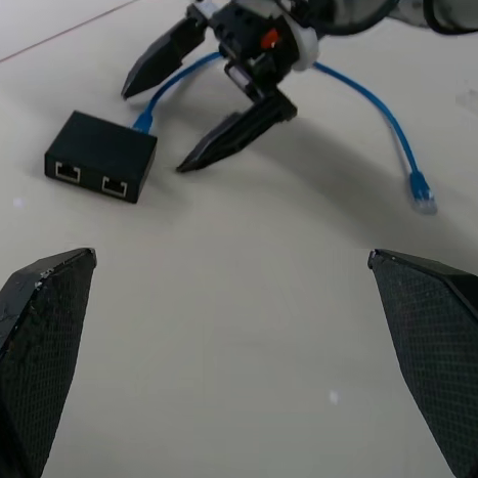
What's the actual width across the small black box? Use millimetres. A rough figure will do. Number only. Answer: 55
Find the depth of the small black box. Use millimetres. A rough figure will do. Number only. Answer: 224
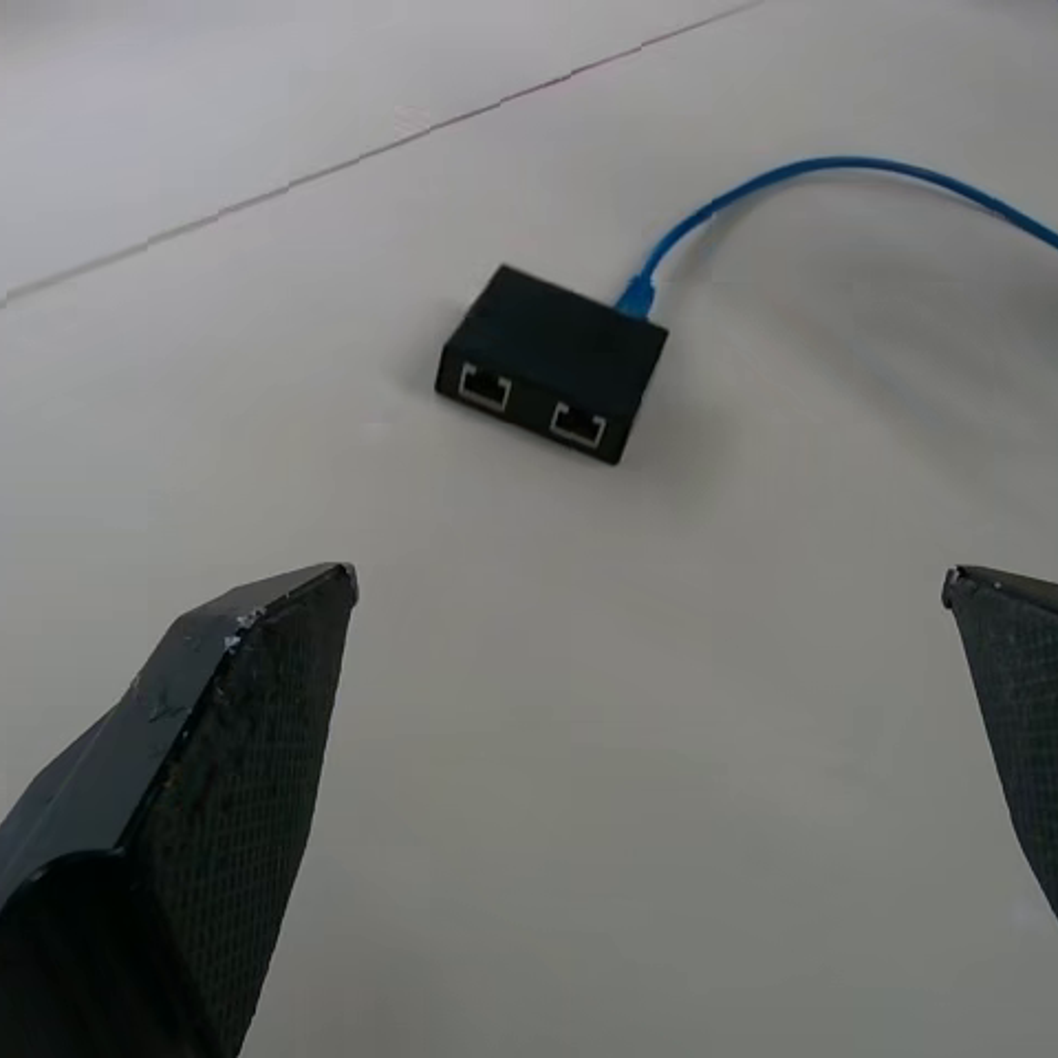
Find the depth of the small black box located at <543, 358>. Use millimetres. A rough figure will do. Number only. Answer: 230
